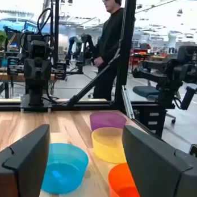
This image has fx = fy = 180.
Is the blue bowl at (63,165) positioned less than 80 cm from the arm's fingertips? Yes or no? Answer: yes
